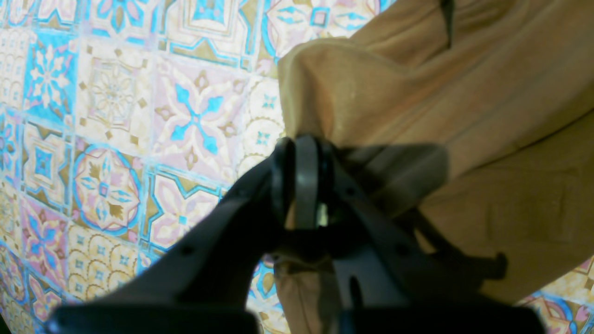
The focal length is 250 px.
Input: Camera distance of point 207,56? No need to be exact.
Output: 8 inches.
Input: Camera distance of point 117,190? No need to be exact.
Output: 9 inches.
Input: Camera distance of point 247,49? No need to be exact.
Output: 7 inches.
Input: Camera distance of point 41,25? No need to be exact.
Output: 9 inches.
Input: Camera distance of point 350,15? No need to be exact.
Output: 6 inches.
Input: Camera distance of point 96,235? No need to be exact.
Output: 10 inches.
